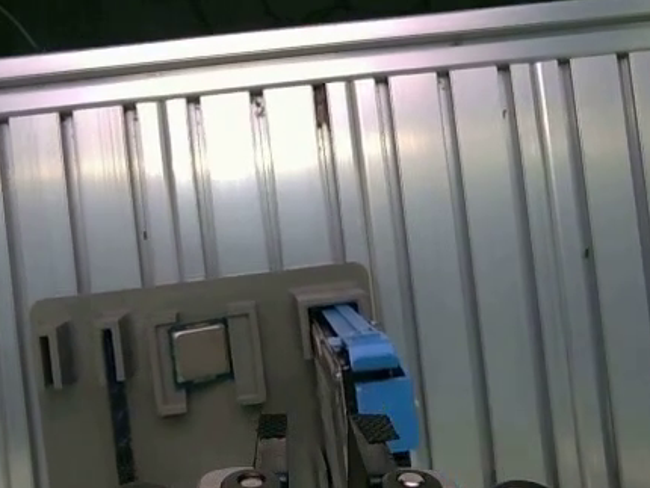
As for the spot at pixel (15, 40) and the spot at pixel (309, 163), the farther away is the spot at pixel (15, 40).
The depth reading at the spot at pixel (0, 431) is 36.2 centimeters.
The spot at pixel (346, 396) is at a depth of 22.3 centimeters.
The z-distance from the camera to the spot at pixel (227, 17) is 118.5 centimeters.
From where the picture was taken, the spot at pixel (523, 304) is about 39.5 centimeters away.
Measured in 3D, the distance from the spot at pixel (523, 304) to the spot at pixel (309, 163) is 16.4 centimeters.
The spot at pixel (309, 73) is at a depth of 37.5 centimeters.
